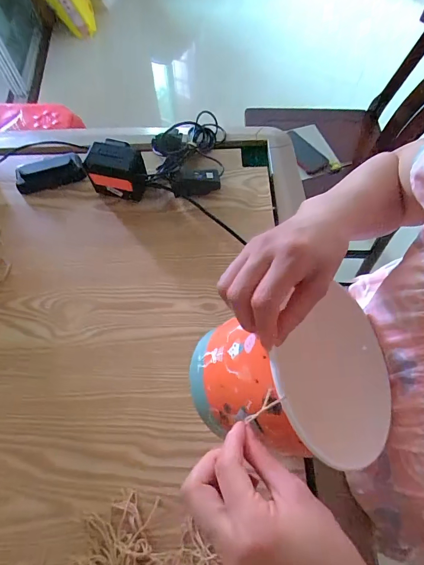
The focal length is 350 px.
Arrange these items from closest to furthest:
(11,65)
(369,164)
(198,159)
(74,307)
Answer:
(369,164)
(74,307)
(198,159)
(11,65)

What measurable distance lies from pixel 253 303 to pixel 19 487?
358mm

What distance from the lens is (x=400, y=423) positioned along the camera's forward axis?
0.310m

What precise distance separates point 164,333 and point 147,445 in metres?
0.136

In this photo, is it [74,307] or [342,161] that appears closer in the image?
[74,307]

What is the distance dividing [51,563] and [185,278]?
347mm

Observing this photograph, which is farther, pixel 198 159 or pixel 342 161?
pixel 342 161

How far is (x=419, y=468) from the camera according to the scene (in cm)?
28.2

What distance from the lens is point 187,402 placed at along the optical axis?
1.387 feet

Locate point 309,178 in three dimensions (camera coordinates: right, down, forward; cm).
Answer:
(28.3, -30.3, 100.3)

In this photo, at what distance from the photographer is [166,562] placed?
342 millimetres

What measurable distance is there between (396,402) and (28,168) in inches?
23.98

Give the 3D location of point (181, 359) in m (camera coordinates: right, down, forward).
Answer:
(-0.039, 0.099, 0.446)

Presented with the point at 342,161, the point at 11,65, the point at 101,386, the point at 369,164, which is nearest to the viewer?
the point at 369,164

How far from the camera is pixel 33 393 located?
42.8 centimetres

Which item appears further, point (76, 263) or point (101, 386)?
point (76, 263)

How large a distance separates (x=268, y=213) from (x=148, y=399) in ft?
1.068

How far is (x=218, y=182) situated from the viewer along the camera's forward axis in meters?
0.563

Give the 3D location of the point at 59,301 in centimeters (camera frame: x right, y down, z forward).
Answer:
(-21.3, 2.6, 48.4)

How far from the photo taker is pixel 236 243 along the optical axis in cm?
50.7

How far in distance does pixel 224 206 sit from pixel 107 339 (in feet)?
0.864

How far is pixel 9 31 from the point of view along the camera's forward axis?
5.774 ft

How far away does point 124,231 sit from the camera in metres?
0.533
